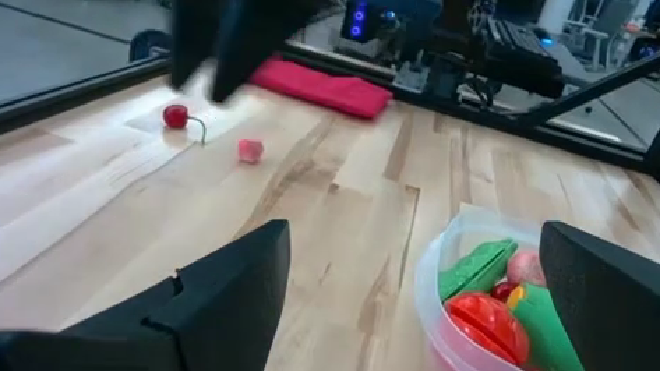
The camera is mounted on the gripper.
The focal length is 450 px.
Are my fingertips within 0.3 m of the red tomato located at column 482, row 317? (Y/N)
Y
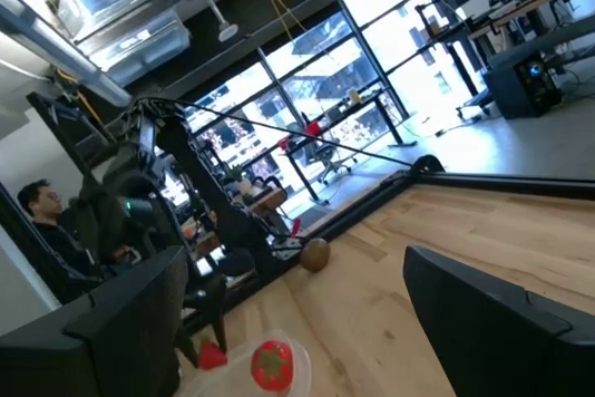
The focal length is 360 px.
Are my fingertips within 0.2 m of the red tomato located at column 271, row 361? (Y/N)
N
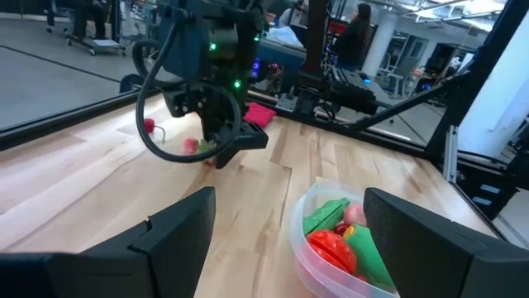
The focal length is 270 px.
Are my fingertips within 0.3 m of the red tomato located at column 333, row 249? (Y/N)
Y
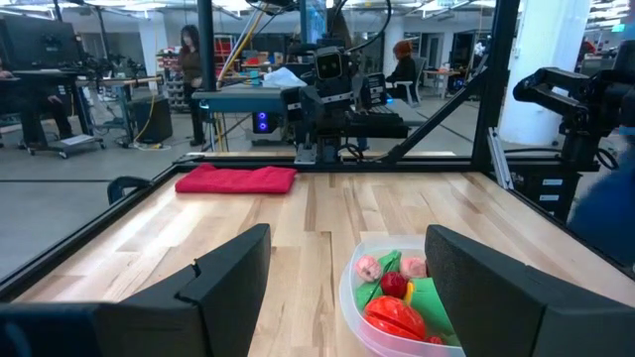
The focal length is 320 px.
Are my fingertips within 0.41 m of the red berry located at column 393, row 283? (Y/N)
Y
